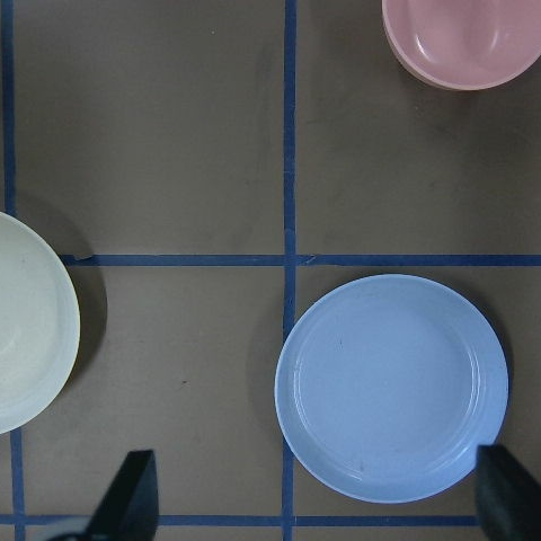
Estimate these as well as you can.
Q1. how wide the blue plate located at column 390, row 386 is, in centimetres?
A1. Roughly 20 centimetres

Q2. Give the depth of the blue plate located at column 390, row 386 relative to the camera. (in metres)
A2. Roughly 0.47 metres

